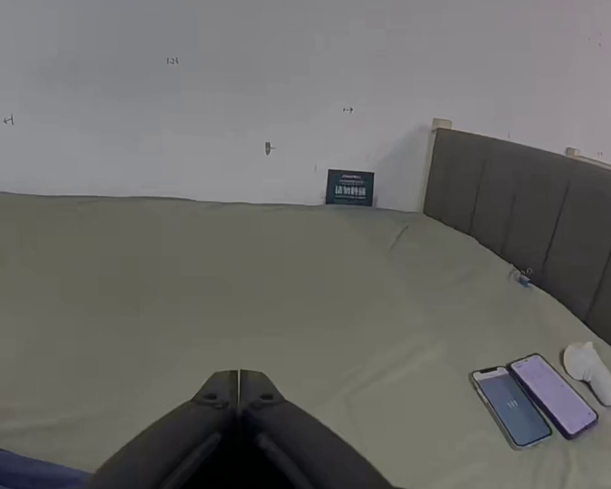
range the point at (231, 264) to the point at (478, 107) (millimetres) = 1127
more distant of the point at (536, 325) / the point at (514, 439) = point at (536, 325)
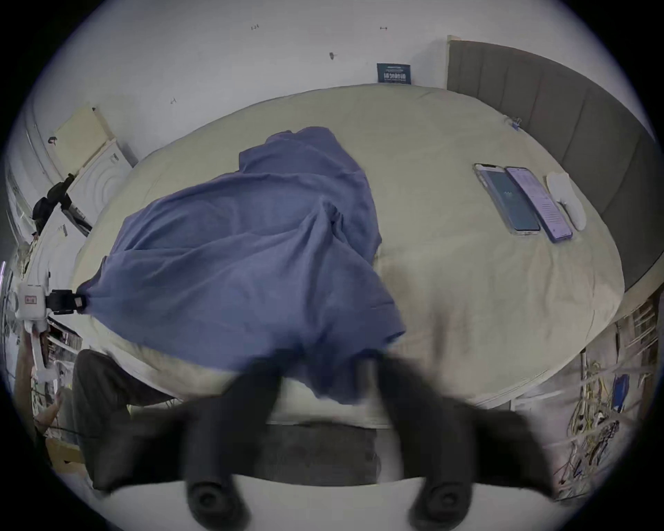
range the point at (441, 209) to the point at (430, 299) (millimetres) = 119
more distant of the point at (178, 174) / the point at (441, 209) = point at (178, 174)
